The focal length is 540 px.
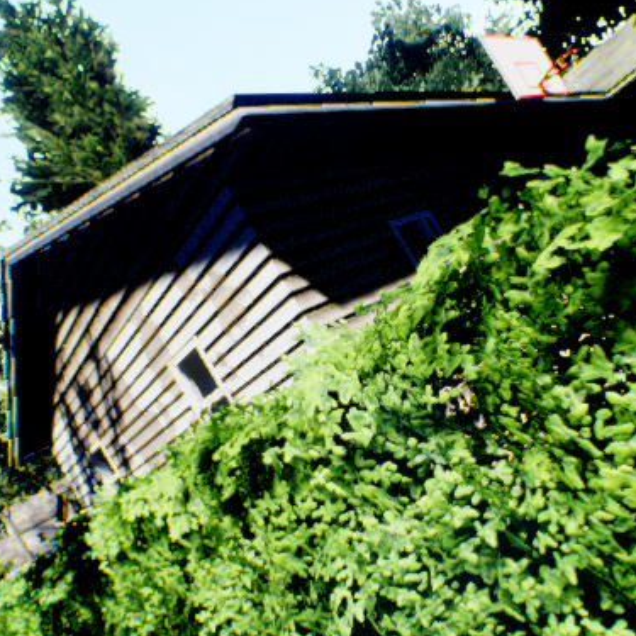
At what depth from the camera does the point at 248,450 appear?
406cm

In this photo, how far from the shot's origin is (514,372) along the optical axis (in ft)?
7.38

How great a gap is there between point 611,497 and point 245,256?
479 centimetres

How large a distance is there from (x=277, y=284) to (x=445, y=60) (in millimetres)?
42852

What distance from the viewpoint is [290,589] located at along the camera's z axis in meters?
4.37

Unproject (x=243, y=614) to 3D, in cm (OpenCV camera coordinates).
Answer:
(-67, 276, 500)

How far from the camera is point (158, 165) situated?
5783mm

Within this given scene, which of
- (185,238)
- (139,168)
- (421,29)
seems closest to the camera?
(139,168)

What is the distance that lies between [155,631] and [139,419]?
3.76 m

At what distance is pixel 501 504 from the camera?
2.45 metres

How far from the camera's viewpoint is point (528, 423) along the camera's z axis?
3822 millimetres

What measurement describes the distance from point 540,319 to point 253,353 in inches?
185

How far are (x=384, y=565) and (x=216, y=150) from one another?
4.53 meters

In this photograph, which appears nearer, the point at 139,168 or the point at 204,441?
the point at 204,441

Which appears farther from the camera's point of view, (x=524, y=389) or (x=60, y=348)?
(x=60, y=348)

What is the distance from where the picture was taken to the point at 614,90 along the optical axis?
36.7ft

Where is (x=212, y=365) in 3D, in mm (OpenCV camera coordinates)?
(-1350, 644, 7315)

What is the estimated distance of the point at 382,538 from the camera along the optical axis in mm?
2958

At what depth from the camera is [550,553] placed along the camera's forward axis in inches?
112

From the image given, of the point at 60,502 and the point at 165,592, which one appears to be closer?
the point at 165,592

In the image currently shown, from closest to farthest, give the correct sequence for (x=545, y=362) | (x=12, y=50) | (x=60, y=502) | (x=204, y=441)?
(x=545, y=362) < (x=204, y=441) < (x=12, y=50) < (x=60, y=502)

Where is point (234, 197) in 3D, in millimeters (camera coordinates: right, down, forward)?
(-849, -1261, 5947)

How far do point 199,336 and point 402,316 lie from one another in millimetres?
4968
